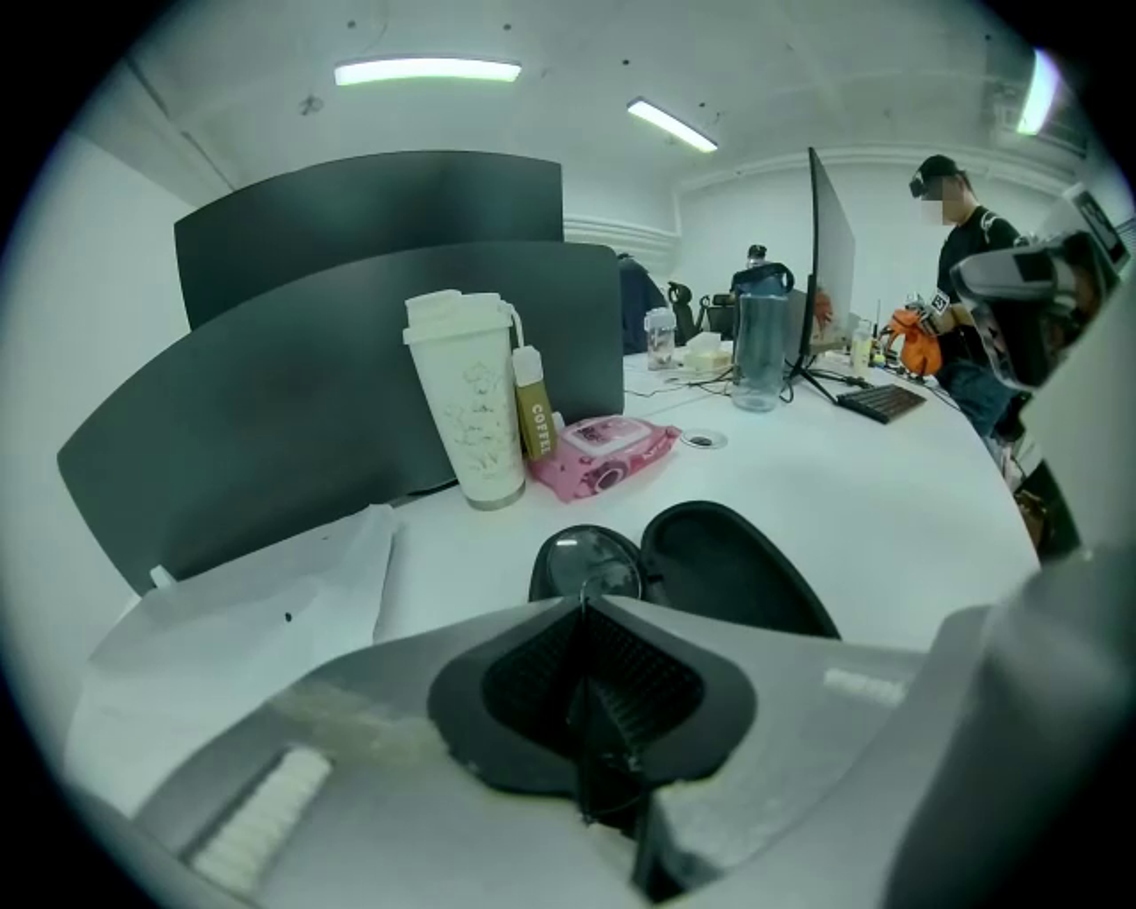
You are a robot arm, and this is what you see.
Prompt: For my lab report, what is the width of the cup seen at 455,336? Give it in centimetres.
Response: 6.9 cm or so.

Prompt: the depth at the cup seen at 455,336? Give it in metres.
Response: I'd say 0.169 m.

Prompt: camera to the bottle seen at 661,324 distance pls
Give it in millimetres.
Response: Depth: 679 mm.

